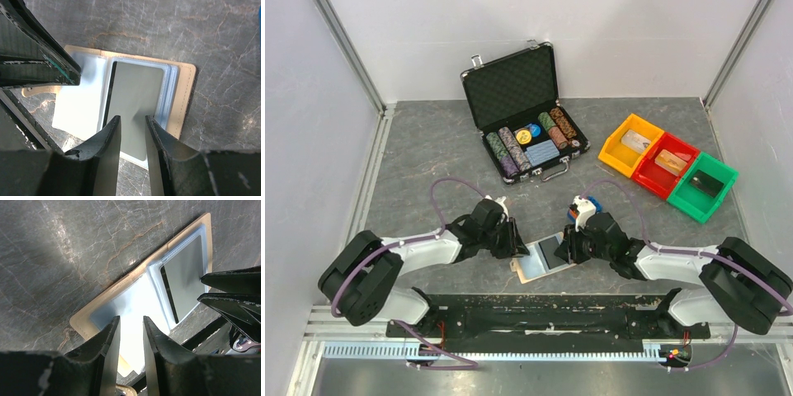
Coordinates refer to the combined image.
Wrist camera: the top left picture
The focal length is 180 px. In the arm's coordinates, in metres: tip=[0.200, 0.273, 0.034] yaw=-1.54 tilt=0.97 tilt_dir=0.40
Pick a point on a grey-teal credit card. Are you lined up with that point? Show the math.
Grey-teal credit card: at (135, 90)
Where the gripper would land if lowered straight down: (140, 117)
Offset right in the picture ≈ -0.004 m
Offset up in the picture ≈ 0.025 m
Picture right, in the arm's axes = (cos(yaw), sin(yaw)) = (cos(-1.54), sin(-1.54)) = (0.031, -1.000)
Picture up, in the arm's axes = (-sin(yaw), cos(yaw)) = (1.000, 0.031)
Move = offset right × picture right + offset up × picture up = -0.004 × (0.031, -1.000) + 0.025 × (1.000, 0.031) = (0.025, 0.005) m
Goal = tip + move = (0.200, 0.273) + (0.025, 0.005) = (0.225, 0.278) m
Distance to move = √(0.025² + 0.005²) = 0.025 m
Lined up (within 0.02 m)? 0.025 ≥ 0.02, so no
